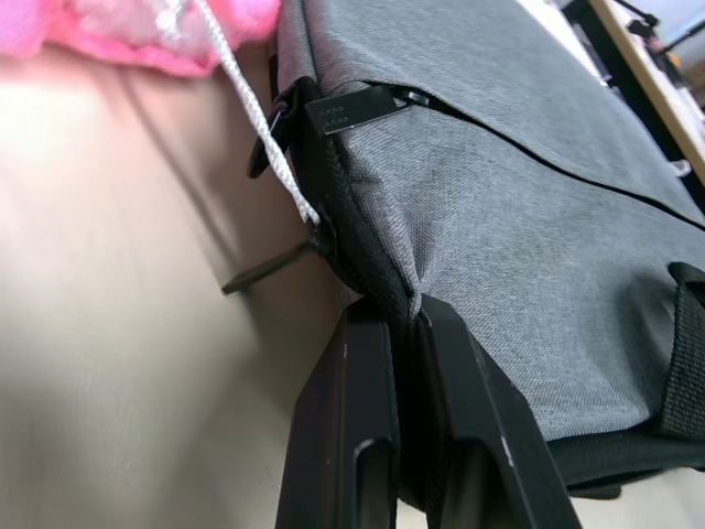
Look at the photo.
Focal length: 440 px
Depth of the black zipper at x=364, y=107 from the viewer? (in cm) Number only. 10.8
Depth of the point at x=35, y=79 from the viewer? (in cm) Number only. 11.4
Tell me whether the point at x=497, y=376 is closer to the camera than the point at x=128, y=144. Yes
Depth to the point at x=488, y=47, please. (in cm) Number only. 18.1
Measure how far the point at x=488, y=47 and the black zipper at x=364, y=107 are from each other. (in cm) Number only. 10.4
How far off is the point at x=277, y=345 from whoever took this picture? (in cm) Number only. 11.9
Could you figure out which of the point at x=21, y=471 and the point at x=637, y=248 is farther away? point at x=637, y=248
